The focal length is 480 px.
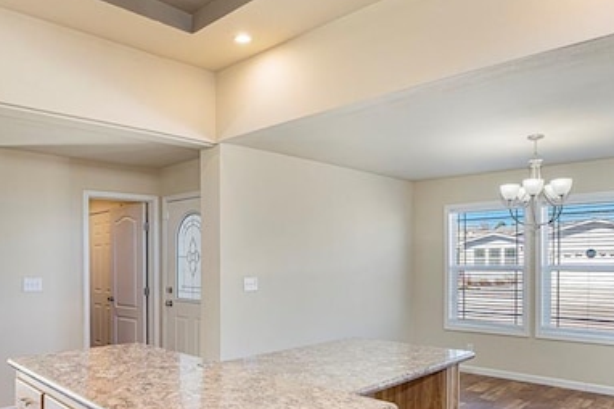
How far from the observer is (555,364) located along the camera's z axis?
567 centimetres

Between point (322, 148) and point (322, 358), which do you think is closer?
point (322, 358)

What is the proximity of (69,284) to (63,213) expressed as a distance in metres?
0.71

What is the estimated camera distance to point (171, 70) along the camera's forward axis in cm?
369

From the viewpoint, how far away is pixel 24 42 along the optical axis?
9.47 feet

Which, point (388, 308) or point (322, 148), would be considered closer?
point (322, 148)

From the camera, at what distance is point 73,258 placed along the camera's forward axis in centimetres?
457

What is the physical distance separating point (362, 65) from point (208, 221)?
1.78m

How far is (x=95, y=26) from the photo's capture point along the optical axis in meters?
3.10

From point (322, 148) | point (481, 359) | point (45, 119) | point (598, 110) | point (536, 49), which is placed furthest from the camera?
point (481, 359)

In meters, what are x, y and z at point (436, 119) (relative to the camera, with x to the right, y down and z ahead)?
(0.94, -0.61, 3.83)

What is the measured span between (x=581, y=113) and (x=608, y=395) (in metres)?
3.24

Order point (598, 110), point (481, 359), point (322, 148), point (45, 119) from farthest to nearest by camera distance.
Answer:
point (481, 359)
point (322, 148)
point (598, 110)
point (45, 119)

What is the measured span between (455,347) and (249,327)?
3.44 m

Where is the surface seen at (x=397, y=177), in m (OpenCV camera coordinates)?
(1.14, -0.31, 6.53)

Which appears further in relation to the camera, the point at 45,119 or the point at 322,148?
the point at 322,148

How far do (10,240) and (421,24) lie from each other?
12.4ft

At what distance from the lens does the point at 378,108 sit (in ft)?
11.0

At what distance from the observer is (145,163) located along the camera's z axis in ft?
16.7

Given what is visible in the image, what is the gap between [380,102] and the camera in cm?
314

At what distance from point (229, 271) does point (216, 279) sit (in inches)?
5.1

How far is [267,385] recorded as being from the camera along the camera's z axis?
1.80m

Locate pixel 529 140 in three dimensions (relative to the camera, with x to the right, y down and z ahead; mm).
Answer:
(1951, -536, 4659)
